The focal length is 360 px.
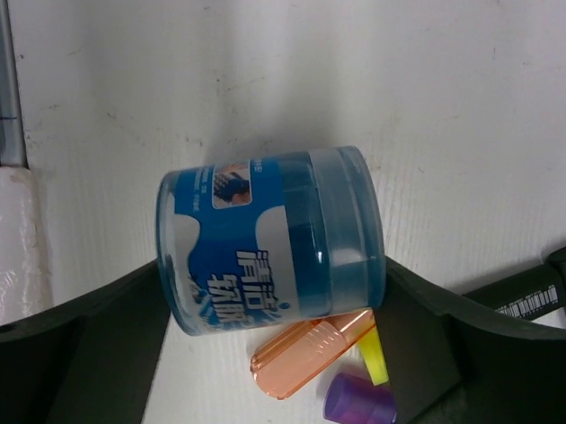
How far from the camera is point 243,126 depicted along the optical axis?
0.162m

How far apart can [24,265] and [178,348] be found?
0.084 meters

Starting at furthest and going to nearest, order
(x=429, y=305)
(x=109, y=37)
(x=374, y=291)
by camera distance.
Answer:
(x=109, y=37)
(x=374, y=291)
(x=429, y=305)

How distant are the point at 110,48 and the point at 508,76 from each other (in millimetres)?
179

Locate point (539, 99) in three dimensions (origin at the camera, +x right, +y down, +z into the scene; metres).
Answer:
(0.119, -0.052, 0.163)

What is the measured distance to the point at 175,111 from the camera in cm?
16.0

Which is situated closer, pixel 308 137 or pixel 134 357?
pixel 134 357

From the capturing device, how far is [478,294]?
0.172 meters

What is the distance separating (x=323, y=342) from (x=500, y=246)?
10.1 centimetres

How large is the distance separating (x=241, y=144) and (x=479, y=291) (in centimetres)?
13.6

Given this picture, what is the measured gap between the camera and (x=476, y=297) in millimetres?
171

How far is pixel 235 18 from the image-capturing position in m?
0.153

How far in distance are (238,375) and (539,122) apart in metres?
0.193

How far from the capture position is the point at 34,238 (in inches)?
6.57

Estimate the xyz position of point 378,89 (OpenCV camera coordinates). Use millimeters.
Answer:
(43, -55, 160)

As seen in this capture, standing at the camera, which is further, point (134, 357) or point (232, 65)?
point (232, 65)

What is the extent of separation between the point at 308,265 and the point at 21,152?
147 mm

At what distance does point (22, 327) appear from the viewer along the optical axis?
76 millimetres

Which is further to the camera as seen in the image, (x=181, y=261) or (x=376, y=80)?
(x=376, y=80)

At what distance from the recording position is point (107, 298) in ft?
0.313

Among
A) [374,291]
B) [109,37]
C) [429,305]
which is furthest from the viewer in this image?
[109,37]

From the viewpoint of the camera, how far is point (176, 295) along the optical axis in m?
0.104

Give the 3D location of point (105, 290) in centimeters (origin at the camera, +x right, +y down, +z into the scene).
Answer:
(-5.1, 2.3, 10.2)
